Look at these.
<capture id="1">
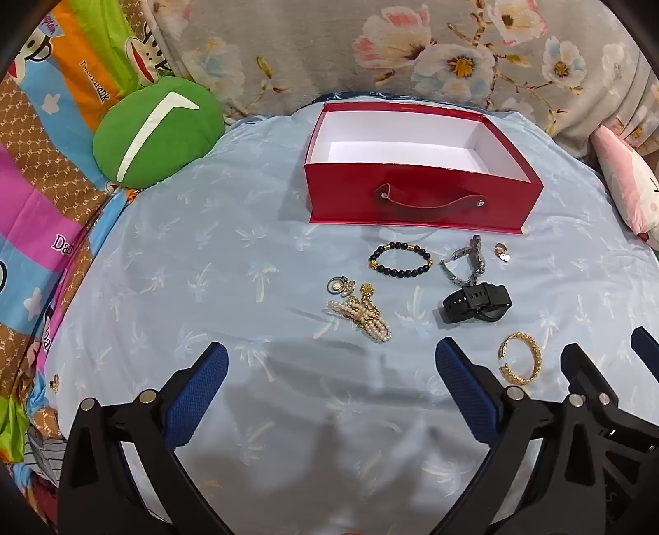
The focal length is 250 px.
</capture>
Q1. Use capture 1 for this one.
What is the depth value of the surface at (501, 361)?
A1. Around 20.6 centimeters.

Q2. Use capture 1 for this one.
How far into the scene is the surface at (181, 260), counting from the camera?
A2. I'd estimate 32.6 centimeters.

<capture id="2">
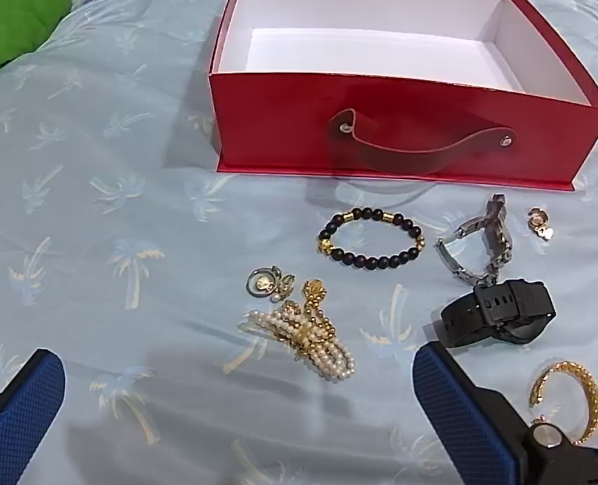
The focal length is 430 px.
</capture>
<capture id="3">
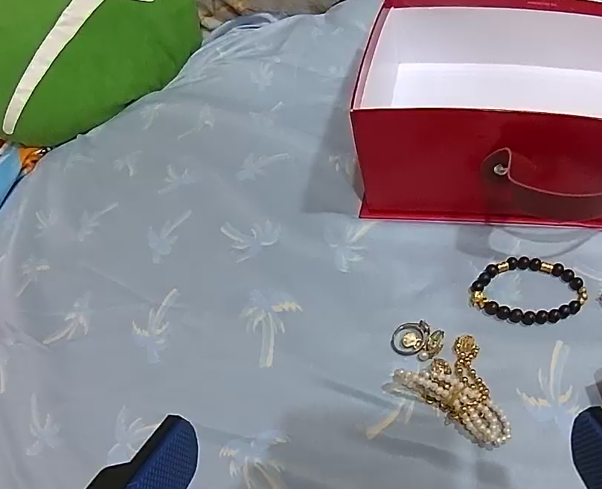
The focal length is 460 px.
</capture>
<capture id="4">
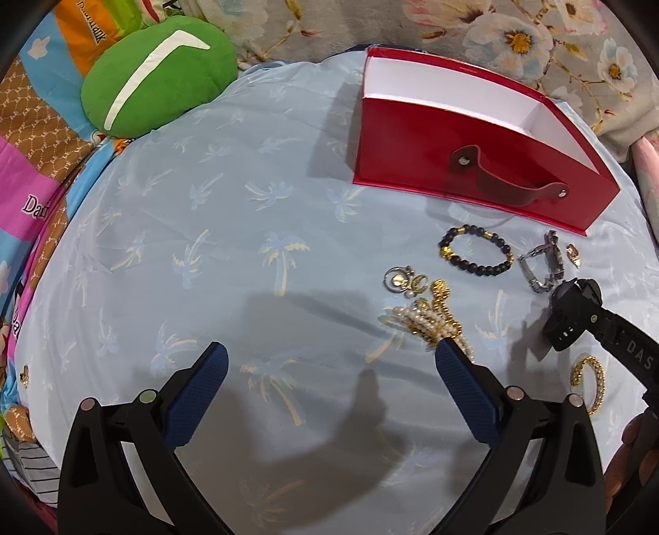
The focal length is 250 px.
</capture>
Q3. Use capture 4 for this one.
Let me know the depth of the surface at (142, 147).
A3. Around 32.7 centimeters.

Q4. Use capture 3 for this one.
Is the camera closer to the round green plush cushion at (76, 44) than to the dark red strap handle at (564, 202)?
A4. no

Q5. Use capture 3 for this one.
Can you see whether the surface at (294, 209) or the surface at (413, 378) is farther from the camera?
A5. My answer is the surface at (294, 209).

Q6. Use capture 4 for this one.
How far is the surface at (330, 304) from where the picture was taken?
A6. Around 17.8 centimeters.

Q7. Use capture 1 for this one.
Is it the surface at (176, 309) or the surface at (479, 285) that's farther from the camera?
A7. That would be the surface at (176, 309).

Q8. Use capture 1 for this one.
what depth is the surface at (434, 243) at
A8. 30.6 centimeters.

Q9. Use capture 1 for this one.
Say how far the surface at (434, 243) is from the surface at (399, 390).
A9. Roughly 19.0 centimeters in a straight line.

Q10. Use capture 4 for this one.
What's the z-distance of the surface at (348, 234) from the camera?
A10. About 20.8 centimeters.

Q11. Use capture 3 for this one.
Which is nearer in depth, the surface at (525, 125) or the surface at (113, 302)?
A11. The surface at (525, 125) is closer to the camera.

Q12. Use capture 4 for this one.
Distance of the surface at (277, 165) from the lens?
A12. Looks like 25.9 centimeters.

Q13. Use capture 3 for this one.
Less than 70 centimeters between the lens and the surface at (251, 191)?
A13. yes

